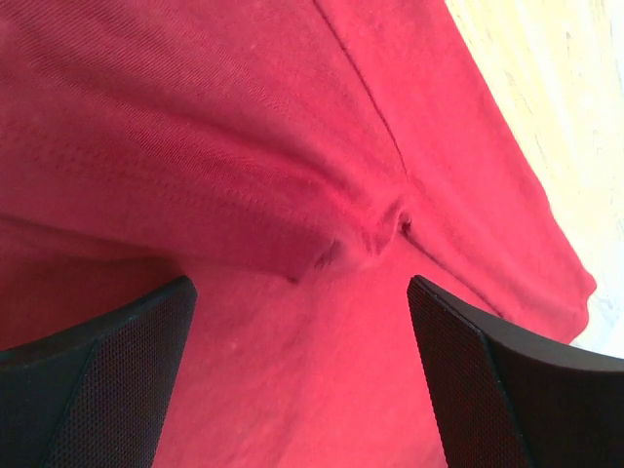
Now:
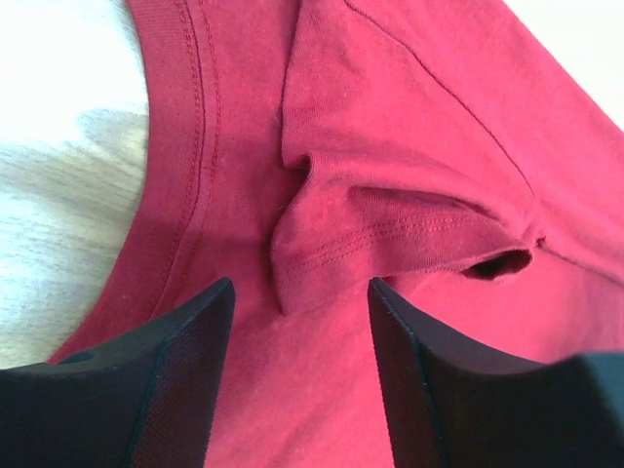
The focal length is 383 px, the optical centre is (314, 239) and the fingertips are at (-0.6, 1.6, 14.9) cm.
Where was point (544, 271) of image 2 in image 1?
[408, 268]
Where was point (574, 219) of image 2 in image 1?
[449, 214]
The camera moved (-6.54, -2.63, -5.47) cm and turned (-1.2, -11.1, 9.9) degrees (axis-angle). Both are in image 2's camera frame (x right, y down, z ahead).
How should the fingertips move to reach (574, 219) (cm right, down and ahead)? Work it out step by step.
In image 1: (449, 214)
Lens distortion: small
With the camera's turn undone = (449, 214) rotated by (1.2, 11.1, -9.9) degrees = (532, 171)
Shift in y = 171 - 219 = -48 px
Pixels from centre = 171 - 239 = -68 px
Depth = (focal length * move down - pixels from centre * move ahead) / shift = (383 * (-2.63) - (-68) * (-5.47)) / (-48) = (-1007.29 - 371.96) / (-48) = -1379.25 / (-48) = 28.7 cm
Right of the camera ≈ 19.7 cm
Down from the camera ≈ -1.5 cm
From the fingertips = (right, down, depth) - fingertips = (19.7, -1.5, 28.7) - (-0.6, 1.6, 14.9) = (20.3, -3.1, 13.8) cm
If I closed now, would that point be between the fingertips? no
